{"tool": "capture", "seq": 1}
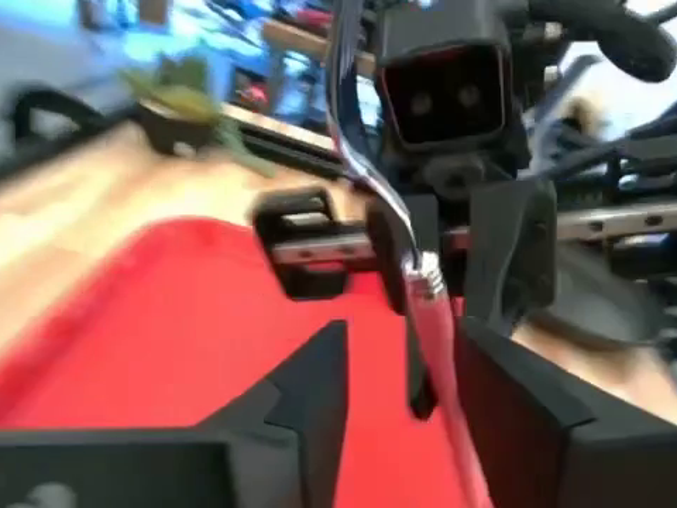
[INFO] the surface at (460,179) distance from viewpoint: 0.19 m
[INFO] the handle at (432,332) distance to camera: 0.12 m
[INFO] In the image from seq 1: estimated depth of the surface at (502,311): 0.16 m
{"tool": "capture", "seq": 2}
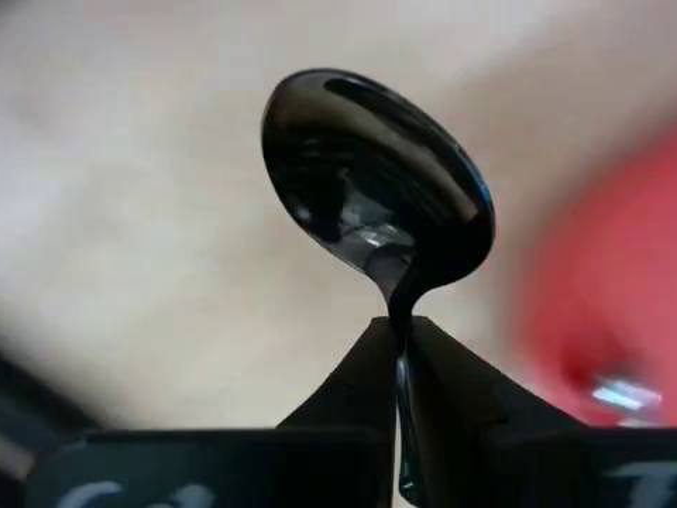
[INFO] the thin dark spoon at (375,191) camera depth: 0.10 m
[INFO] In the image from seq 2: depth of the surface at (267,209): 0.16 m
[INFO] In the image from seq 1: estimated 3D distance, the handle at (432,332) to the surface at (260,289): 0.32 m
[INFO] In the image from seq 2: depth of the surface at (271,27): 0.13 m
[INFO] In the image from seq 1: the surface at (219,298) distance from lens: 0.39 m
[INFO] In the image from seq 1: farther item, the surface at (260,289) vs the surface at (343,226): the surface at (260,289)
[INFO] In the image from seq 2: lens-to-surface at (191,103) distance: 0.14 m
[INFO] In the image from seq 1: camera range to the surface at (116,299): 0.36 m
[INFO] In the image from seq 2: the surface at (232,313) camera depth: 0.18 m
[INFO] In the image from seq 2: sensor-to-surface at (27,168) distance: 0.15 m
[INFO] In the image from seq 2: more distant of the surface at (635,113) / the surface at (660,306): the surface at (660,306)
